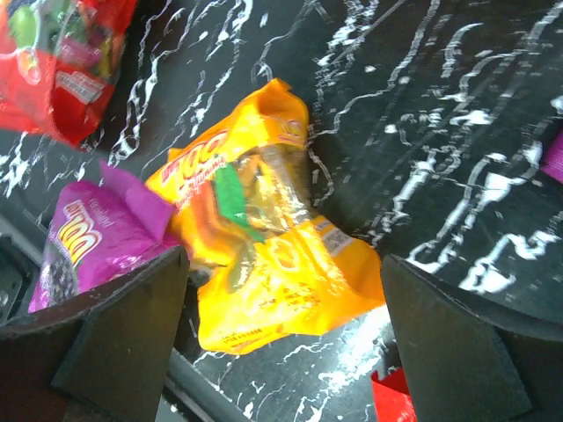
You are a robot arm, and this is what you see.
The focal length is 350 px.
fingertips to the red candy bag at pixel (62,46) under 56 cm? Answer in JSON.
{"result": true}
